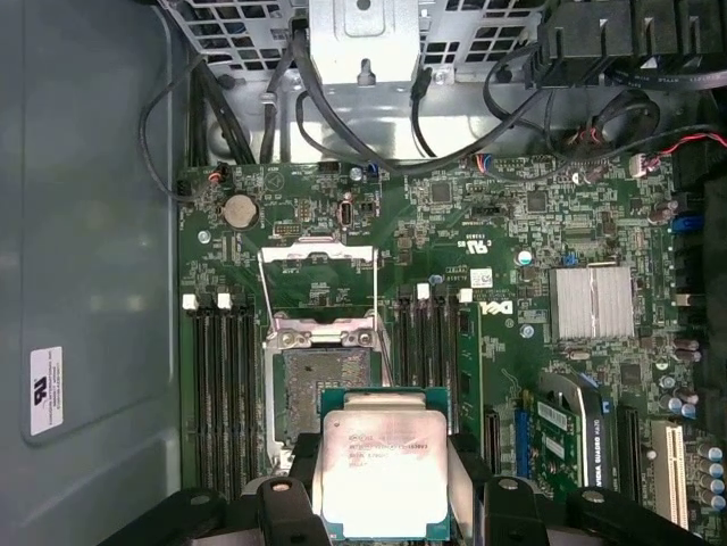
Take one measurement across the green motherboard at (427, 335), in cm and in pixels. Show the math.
True size ≈ 30.2 cm
Edges: (179, 339), (679, 332)
Apparent size = √((679 - 179)² + (339 - 332)²) = 500 px
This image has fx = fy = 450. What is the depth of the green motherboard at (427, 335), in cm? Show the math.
Depth = focal length × true size / apparent size = 450 × 30.2 / 500 = 27.2 cm
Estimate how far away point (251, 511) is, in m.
0.11
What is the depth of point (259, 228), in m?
0.28
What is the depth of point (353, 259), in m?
0.27
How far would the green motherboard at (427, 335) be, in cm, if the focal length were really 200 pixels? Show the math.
Depth = focal length × true size / apparent size = 200 × 30.2 / 500 = 12.1 cm
